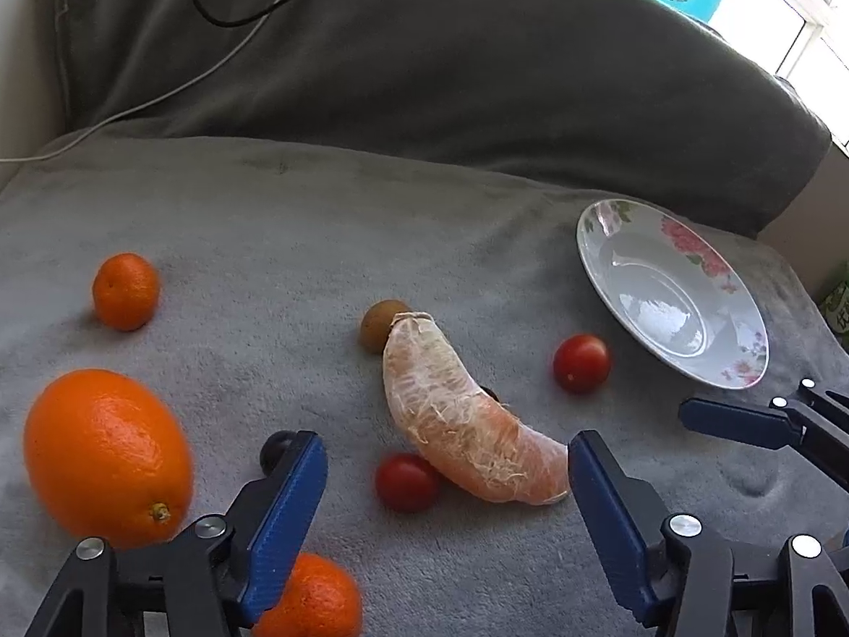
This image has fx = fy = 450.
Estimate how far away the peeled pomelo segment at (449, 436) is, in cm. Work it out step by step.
Real span ~ 3.7 cm
Edges: (427, 461), (489, 395)
Span in pixels = sqrt((489 - 427)**2 + (461 - 395)**2) = 91 px
Depth = focal length * real span / span in pixels = 450 * 3.7 / 91 = 18.3 cm
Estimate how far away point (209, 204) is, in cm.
23.9
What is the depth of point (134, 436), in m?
0.109
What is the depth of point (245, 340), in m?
0.196
